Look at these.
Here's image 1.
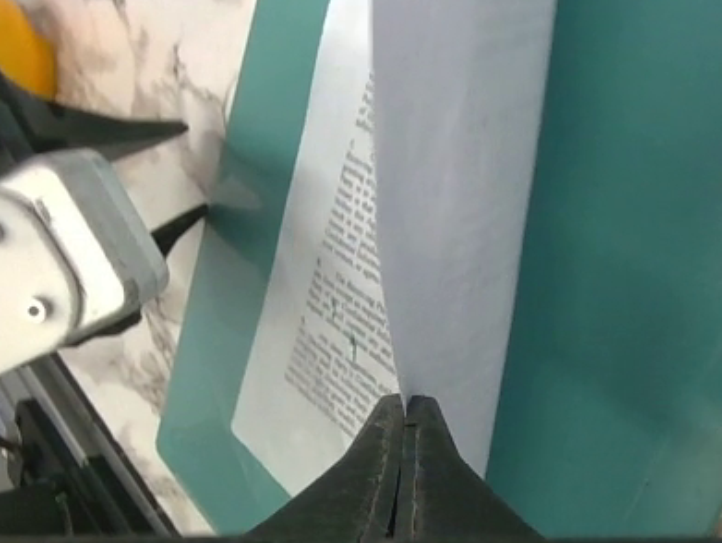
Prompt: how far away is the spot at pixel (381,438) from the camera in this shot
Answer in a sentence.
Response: Its depth is about 0.117 metres.

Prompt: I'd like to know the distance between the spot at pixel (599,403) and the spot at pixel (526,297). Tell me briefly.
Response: Somewhere around 0.039 metres.

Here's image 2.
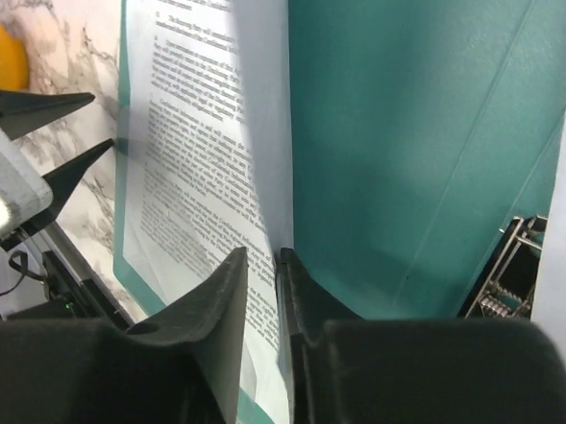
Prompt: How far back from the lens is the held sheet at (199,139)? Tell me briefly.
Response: About 0.216 metres.

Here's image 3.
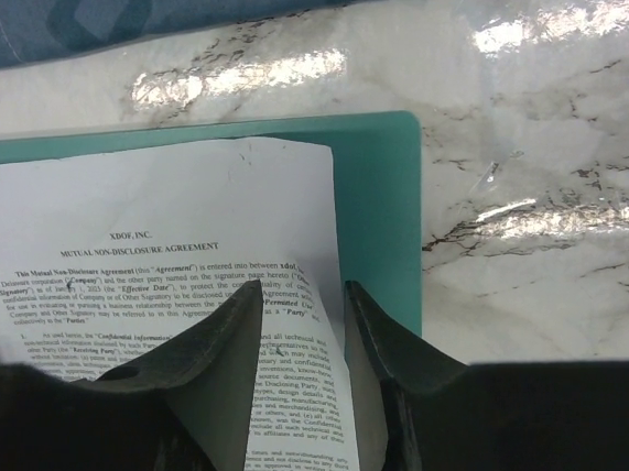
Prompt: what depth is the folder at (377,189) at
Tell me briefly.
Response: Around 0.159 metres.

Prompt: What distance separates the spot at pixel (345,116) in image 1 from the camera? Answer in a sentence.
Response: It's roughly 0.277 metres from the lens.

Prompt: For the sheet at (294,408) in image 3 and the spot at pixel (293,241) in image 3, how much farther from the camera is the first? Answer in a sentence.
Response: It's 0.031 metres deeper.

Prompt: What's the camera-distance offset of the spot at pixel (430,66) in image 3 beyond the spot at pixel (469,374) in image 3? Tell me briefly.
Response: 0.101 metres more distance.

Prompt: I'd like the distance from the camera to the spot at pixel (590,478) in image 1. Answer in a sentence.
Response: That's 0.200 metres.

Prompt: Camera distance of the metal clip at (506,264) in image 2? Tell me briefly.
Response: Depth: 0.122 metres.

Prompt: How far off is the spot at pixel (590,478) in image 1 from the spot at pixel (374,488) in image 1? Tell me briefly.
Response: Somewhere around 0.128 metres.

